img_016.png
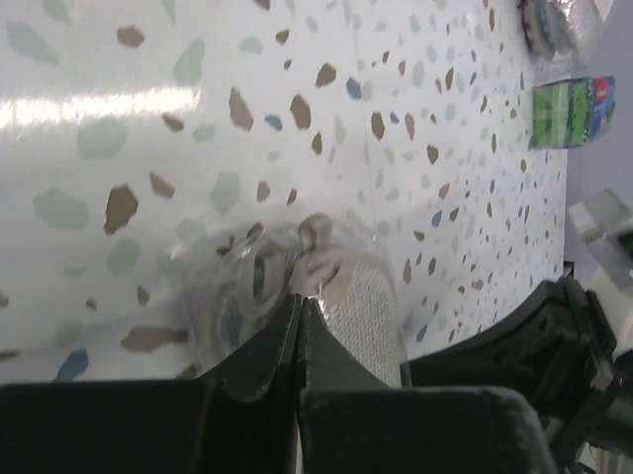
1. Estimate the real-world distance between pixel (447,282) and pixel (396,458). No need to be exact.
14 in.
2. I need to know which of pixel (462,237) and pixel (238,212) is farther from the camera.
Pixel (462,237).
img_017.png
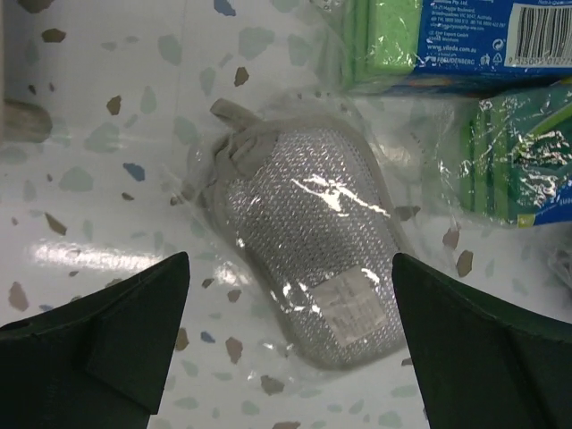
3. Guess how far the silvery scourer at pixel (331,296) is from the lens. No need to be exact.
8 in.
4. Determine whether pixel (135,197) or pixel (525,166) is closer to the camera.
Pixel (525,166).
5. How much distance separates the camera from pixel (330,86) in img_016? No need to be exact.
9 in.
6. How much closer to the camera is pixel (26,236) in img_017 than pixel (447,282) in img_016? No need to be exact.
5 in.
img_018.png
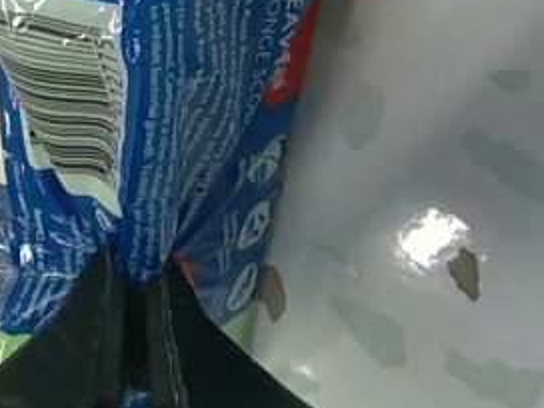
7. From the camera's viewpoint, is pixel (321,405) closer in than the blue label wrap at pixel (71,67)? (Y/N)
N.
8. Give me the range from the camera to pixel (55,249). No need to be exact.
5 in.
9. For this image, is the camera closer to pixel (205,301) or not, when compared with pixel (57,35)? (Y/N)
N.
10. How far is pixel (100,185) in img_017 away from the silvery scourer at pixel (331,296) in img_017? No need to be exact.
6 in.
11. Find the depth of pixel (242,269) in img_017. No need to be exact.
10 in.
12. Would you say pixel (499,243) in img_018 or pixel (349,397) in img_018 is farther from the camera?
Pixel (349,397) in img_018.
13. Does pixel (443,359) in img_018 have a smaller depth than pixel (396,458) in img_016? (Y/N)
N.
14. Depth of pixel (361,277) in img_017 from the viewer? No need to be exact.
7 in.
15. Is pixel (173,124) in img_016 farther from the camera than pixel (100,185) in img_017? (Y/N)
N.
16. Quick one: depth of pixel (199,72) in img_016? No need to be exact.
7 in.
